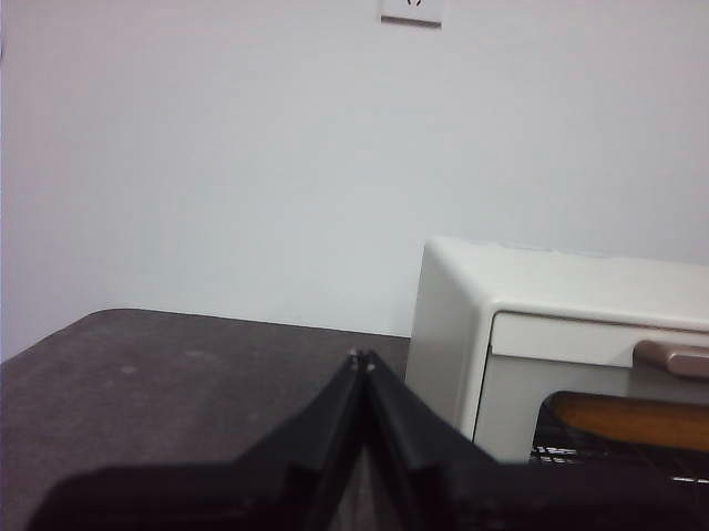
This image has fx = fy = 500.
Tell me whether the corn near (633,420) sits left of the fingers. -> nope
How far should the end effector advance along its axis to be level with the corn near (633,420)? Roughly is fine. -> 0.16 metres ahead.
